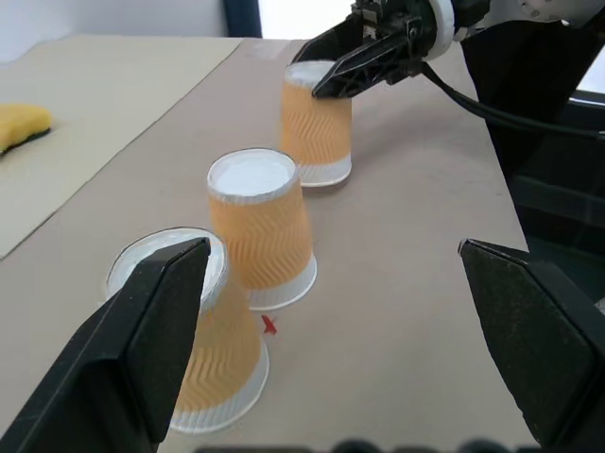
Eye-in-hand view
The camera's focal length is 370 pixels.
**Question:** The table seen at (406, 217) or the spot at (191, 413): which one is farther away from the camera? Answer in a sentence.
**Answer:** When the table seen at (406, 217) and the spot at (191, 413) are compared by camera distance, the farther is the table seen at (406, 217).

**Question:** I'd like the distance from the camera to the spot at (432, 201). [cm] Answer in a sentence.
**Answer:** The spot at (432, 201) appears at a camera distance of 33.0 centimetres.

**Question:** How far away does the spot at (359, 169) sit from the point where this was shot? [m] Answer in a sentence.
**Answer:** In camera coordinates, the spot at (359, 169) has a depth of 0.370 metres.

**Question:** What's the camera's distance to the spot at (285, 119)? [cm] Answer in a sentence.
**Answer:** The distance from the camera to the spot at (285, 119) is 30.3 centimetres.

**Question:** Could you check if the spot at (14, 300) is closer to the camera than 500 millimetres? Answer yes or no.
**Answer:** yes

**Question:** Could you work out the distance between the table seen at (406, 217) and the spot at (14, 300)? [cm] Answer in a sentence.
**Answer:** A straight line from the table seen at (406, 217) to the spot at (14, 300) would be 30.9 centimetres long.

